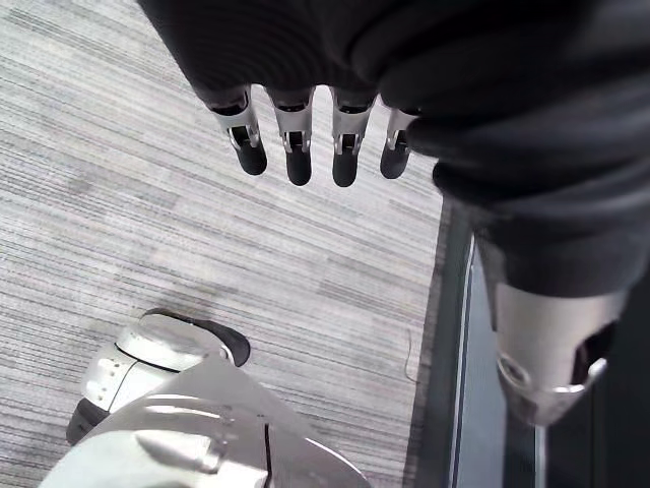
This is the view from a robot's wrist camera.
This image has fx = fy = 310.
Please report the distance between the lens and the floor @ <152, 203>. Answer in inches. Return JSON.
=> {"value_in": 22.6}
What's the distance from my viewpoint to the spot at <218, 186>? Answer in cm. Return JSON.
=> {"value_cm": 62.3}
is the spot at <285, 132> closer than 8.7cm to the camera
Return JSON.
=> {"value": false}
